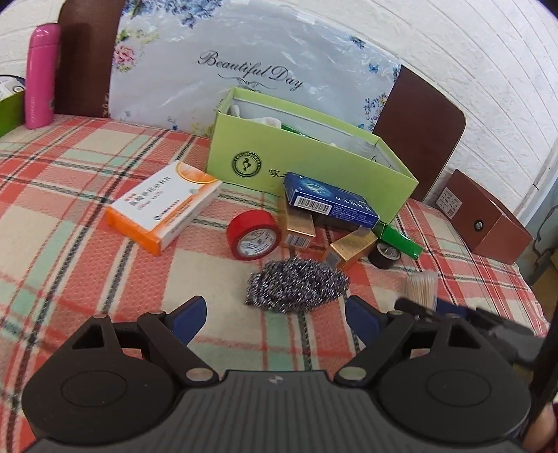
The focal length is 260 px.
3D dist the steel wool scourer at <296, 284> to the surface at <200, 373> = 137 mm
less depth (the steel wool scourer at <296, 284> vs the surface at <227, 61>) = The steel wool scourer at <296, 284>
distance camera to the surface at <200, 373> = 60 mm
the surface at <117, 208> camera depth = 199 mm
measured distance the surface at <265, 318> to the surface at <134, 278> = 110 mm
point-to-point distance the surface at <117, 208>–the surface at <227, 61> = 292 mm
